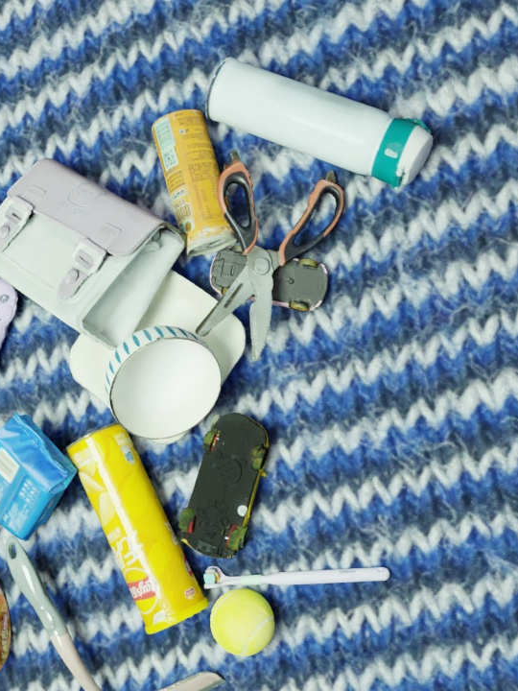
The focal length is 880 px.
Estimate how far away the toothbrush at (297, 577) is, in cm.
90.0
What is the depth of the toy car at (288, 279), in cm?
91.3
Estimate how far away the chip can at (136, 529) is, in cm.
93.0
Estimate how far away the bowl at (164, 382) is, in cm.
88.3
